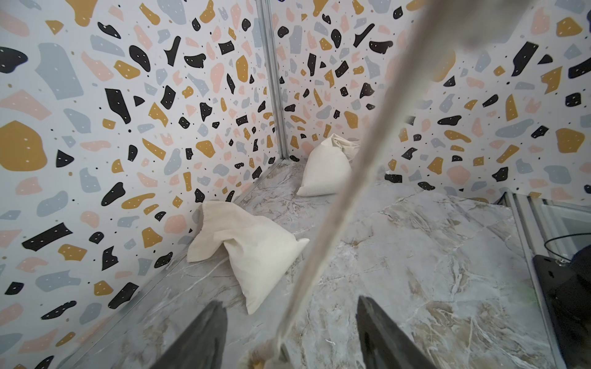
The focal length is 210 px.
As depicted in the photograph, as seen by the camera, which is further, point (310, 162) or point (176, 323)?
point (310, 162)

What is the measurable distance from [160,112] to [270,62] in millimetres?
395

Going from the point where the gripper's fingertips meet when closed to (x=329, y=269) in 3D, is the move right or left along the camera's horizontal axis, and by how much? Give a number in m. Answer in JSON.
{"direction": "right", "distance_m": 0.084}

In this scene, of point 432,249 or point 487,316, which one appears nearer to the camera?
point 487,316

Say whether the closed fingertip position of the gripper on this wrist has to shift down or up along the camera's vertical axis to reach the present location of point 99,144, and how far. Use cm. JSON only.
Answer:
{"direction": "up", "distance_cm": 13.2}

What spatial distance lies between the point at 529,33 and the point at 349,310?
2.138 feet

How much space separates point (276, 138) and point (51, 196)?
0.629 metres

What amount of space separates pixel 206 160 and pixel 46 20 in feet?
1.091

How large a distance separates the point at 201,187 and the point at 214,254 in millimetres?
177

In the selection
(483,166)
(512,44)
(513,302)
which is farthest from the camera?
(483,166)

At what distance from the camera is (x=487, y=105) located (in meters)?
0.522

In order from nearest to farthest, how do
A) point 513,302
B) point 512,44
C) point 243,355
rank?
1. point 243,355
2. point 513,302
3. point 512,44

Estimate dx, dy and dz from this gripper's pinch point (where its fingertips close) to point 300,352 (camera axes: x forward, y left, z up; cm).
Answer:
(26.0, -1.5, -20.8)

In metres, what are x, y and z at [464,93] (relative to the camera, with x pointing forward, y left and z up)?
(0.529, -0.441, 0.238)

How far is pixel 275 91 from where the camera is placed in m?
0.725

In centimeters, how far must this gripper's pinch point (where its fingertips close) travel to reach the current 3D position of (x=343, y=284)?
38.1

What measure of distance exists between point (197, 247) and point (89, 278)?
19.4 centimetres

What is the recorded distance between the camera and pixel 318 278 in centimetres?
45.1

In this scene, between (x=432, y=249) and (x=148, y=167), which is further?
(x=432, y=249)

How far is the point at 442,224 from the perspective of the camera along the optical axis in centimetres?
53.0

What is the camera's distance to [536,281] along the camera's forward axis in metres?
0.396

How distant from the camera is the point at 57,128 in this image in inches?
12.69

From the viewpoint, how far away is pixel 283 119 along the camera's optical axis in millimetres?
798

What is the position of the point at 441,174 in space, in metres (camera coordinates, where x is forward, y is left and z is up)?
(0.657, -0.474, 0.052)

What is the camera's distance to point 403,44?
0.531 meters

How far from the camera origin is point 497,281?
0.411 m

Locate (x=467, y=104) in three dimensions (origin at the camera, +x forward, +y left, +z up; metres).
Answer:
(0.539, -0.456, 0.214)
